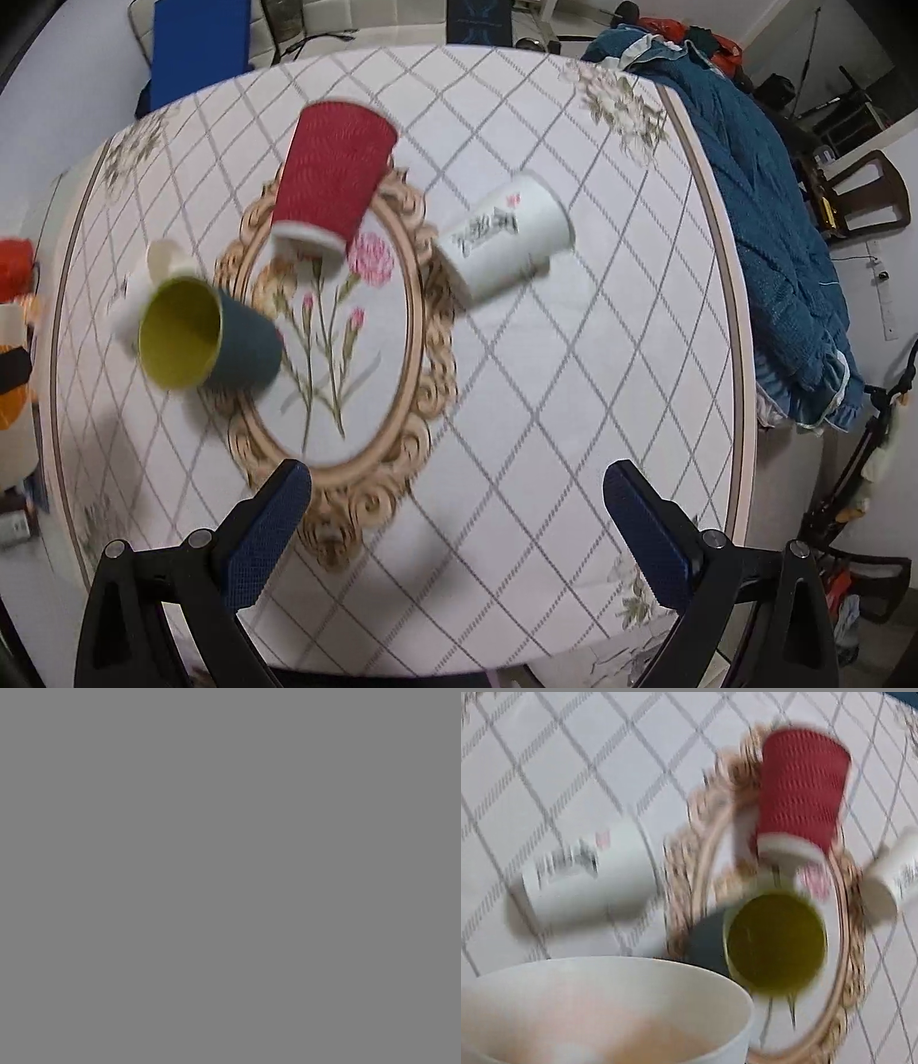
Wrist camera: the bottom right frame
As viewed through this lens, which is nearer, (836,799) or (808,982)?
(808,982)

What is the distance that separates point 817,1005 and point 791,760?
0.702 feet

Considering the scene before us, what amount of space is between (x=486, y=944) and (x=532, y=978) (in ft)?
0.59

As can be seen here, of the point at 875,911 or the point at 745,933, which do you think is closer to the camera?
the point at 745,933

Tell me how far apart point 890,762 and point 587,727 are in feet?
1.23

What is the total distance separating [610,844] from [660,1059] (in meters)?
0.15

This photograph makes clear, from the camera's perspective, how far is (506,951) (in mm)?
256

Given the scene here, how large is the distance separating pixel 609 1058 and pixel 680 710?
32.9 centimetres

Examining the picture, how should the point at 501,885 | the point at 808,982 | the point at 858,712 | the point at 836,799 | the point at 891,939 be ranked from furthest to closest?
the point at 858,712, the point at 891,939, the point at 836,799, the point at 501,885, the point at 808,982

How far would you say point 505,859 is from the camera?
0.27 m

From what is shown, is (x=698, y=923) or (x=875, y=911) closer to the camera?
(x=698, y=923)

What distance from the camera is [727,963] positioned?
20.0cm

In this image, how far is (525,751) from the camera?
297mm

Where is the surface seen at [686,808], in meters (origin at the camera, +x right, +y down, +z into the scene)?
(-0.001, -0.061, 0.324)

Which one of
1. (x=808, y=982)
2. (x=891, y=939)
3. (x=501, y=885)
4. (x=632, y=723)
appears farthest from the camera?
(x=891, y=939)

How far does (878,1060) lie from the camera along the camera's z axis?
0.33 meters

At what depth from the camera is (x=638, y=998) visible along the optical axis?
12.0 centimetres

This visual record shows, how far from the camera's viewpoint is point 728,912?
206 mm

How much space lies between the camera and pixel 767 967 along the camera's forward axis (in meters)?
0.23

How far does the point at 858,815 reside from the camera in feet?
1.25

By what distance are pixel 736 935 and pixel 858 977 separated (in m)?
0.20

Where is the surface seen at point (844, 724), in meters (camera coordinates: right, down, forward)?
(0.204, -0.196, 0.412)

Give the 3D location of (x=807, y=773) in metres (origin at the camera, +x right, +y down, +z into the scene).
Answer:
(0.099, -0.087, 0.287)
